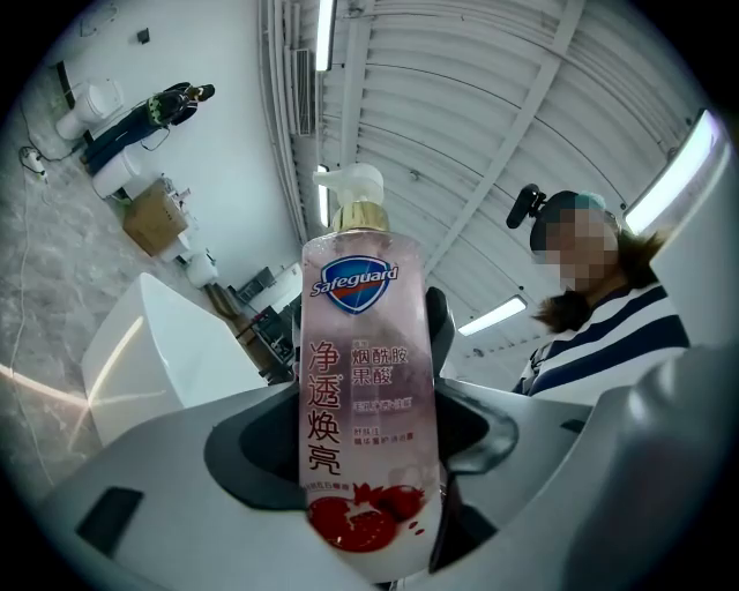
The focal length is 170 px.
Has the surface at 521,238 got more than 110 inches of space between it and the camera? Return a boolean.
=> false
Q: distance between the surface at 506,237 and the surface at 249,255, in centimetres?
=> 459.9 centimetres
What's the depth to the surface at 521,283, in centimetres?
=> 159.1 centimetres
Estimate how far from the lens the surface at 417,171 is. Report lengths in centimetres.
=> 166.6 centimetres
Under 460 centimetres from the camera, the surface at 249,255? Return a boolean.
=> true
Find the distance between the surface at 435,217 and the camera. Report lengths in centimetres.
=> 192.4 centimetres
